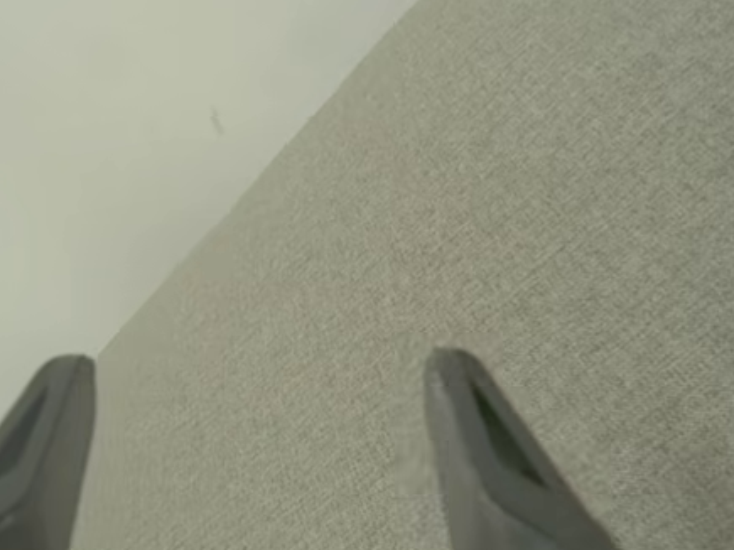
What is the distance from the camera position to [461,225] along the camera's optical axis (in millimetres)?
271

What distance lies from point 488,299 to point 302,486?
0.081 meters

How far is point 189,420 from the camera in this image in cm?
32.9

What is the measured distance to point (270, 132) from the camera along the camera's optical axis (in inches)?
25.40

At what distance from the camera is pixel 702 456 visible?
6.86 inches

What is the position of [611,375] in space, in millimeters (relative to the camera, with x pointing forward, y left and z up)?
(199, -57, -24)

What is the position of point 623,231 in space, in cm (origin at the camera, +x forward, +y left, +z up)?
(22.1, -6.5, 1.1)

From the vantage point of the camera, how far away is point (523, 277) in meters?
0.237

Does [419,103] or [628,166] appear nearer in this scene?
[628,166]

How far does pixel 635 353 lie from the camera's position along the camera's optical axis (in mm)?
198

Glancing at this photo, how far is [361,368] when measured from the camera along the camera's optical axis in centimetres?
26.5

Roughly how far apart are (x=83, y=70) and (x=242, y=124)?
12.2cm

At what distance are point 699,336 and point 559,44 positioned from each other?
13.7cm

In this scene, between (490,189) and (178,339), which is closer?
(490,189)

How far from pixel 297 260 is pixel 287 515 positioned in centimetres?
12.5

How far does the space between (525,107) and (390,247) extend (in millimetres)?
63

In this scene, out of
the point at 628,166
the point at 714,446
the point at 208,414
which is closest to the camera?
the point at 714,446

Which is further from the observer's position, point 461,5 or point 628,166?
point 461,5

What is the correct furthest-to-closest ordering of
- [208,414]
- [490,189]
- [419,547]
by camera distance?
[208,414]
[490,189]
[419,547]

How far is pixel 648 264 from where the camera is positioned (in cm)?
20.9

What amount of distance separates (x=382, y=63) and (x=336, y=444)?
0.765 ft

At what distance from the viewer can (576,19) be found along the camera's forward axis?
29.4 centimetres

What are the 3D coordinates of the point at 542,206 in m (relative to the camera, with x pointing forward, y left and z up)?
(0.248, -0.050, 0.019)
